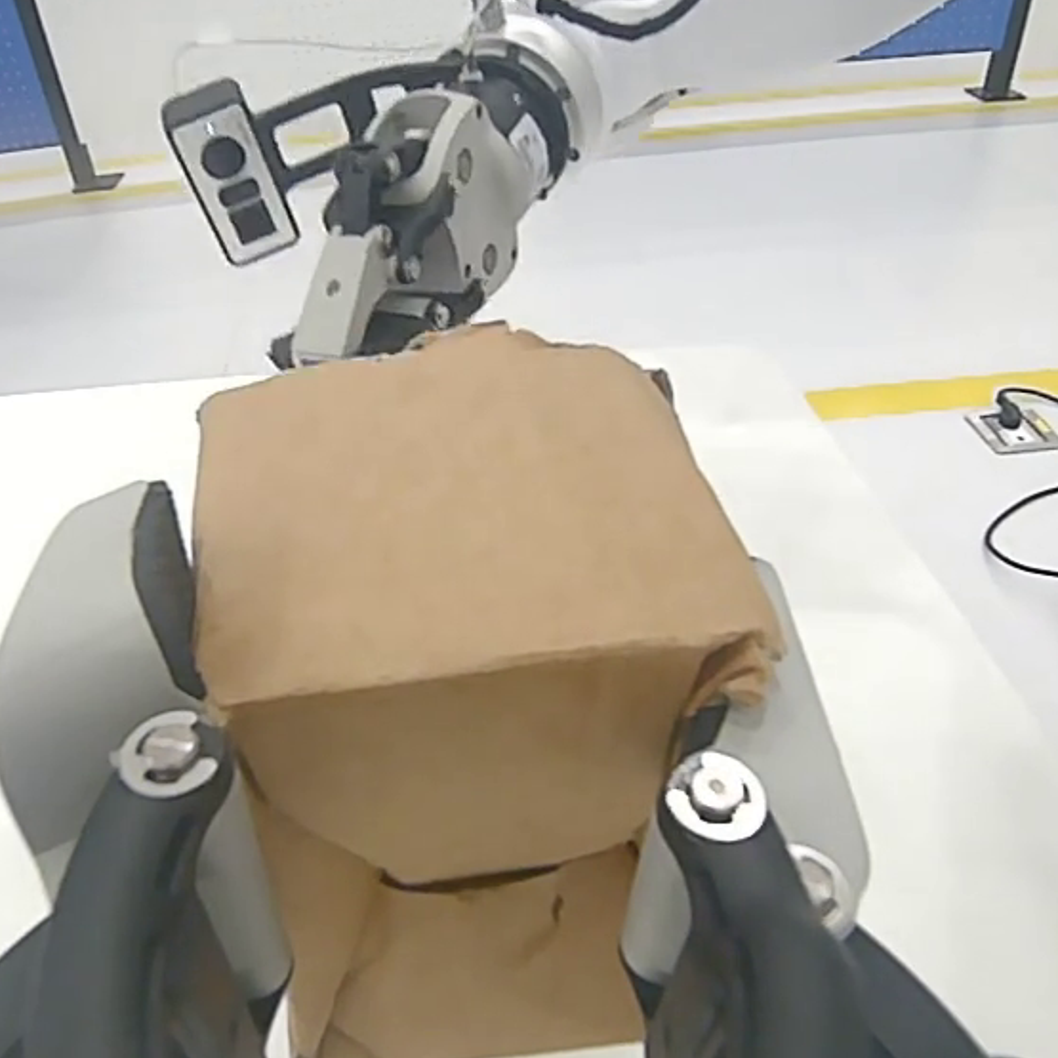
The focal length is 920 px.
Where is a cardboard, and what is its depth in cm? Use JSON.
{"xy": [471, 569], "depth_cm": 11.6}
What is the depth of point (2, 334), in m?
2.10
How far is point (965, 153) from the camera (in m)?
2.46
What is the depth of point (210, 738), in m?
0.10
